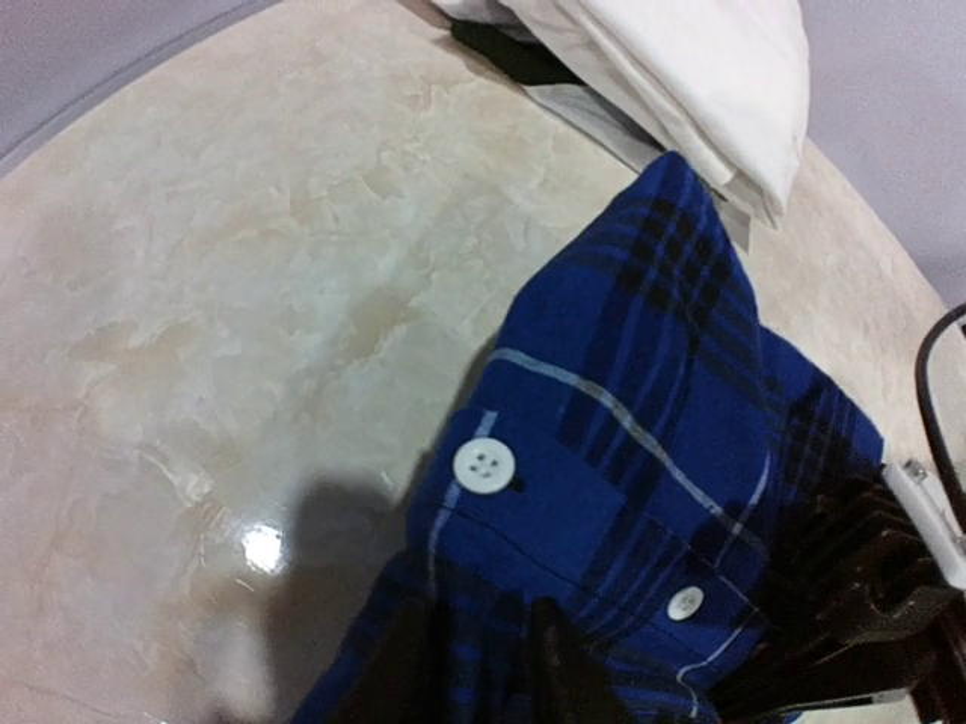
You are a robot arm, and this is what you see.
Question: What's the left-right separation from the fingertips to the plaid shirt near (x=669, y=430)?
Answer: Right by 4.6 centimeters.

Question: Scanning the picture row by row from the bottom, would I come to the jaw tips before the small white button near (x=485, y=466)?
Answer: Yes.

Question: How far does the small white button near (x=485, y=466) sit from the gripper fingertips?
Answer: 3.2 centimeters.

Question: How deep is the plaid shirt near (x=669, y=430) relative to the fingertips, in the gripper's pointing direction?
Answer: 3.9 centimeters.

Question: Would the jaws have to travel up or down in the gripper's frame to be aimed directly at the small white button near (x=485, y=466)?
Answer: Up.

